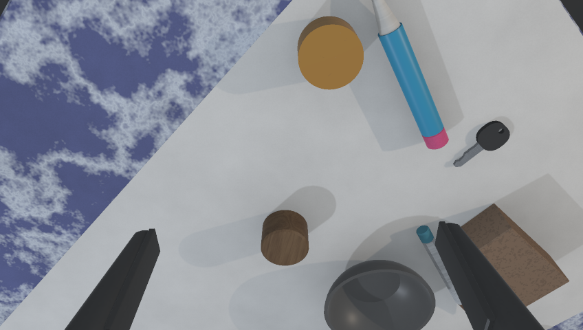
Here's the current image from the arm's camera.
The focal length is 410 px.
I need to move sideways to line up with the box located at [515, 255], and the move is 16.7 cm to the right.
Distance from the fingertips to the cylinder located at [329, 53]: 14.4 cm.
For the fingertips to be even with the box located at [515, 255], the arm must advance 13.5 cm.
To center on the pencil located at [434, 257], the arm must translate right.
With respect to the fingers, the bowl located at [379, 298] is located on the right.
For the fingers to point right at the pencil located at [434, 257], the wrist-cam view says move down.
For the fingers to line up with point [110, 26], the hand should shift 11.2 cm to the left.
